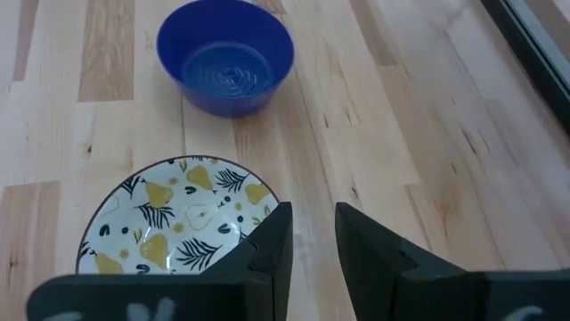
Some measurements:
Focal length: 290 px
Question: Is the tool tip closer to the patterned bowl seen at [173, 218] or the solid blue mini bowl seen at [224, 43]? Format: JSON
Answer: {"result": "patterned bowl"}

